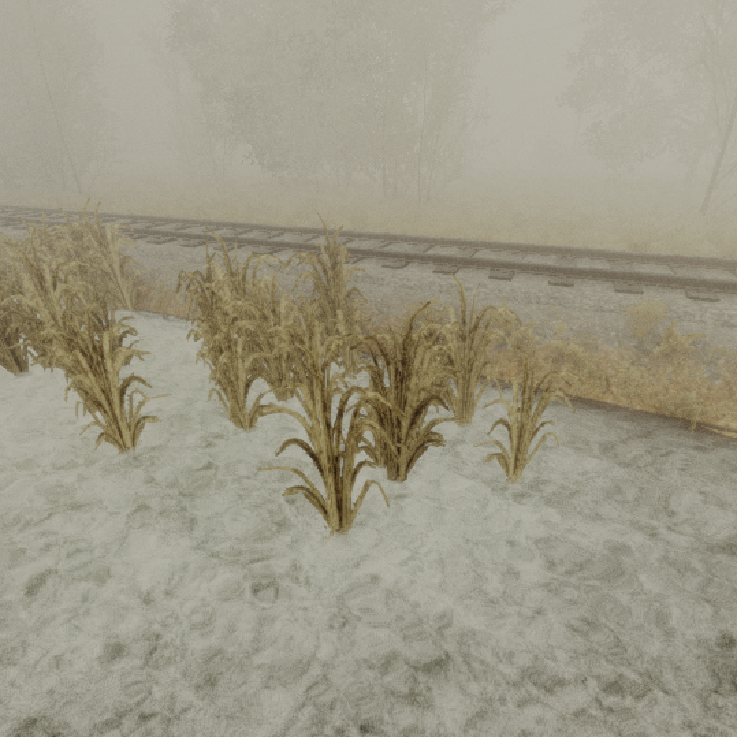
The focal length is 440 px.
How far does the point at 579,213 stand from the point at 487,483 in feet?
51.9

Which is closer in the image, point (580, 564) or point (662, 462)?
point (580, 564)

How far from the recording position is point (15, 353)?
6.20 m

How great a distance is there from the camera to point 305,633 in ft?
9.93

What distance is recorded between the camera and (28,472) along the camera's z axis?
15.4ft

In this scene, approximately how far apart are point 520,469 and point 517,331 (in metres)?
2.33

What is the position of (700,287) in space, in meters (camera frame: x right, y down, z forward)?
(5.17, -1.25, 6.62)

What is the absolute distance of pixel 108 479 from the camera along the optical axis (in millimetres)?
4562

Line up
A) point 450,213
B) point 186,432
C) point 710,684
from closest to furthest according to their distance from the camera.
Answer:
1. point 710,684
2. point 186,432
3. point 450,213

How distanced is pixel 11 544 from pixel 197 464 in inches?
62.8

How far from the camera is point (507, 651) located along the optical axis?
2.86 m

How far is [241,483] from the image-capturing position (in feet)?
14.6

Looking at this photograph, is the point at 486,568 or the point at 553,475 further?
the point at 553,475

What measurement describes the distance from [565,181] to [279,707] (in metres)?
29.0

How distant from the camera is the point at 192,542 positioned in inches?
149

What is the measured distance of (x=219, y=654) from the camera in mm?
2937

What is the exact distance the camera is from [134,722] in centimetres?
261

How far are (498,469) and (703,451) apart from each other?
220cm

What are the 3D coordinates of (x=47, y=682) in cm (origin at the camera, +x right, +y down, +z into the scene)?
(-203, 200, 282)

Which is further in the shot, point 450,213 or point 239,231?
point 450,213

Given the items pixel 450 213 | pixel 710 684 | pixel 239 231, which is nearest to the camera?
pixel 710 684

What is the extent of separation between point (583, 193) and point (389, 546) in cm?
2437

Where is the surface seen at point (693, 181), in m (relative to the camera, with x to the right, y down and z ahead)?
(18.64, -10.70, 24.50)
